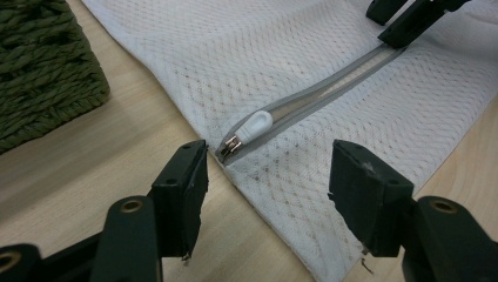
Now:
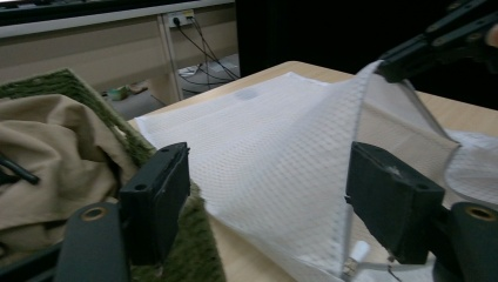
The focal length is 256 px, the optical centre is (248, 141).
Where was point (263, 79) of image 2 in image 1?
out of view
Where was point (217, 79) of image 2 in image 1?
out of view
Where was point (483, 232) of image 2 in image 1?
on the gripper
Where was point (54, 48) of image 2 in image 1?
out of view
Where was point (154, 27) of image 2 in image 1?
out of view
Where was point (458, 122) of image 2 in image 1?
out of view
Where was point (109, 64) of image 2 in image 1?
out of view
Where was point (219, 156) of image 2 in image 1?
out of view
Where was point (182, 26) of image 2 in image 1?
out of view
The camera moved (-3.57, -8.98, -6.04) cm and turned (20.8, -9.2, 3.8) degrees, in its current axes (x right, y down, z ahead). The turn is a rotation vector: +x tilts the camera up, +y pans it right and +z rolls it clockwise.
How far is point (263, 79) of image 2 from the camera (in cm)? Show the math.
In image 1: out of view, so can't triangulate
Estimated depth ≈ 62.4 cm
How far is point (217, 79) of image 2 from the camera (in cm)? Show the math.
In image 1: out of view, so can't triangulate
Estimated depth ≈ 222.6 cm
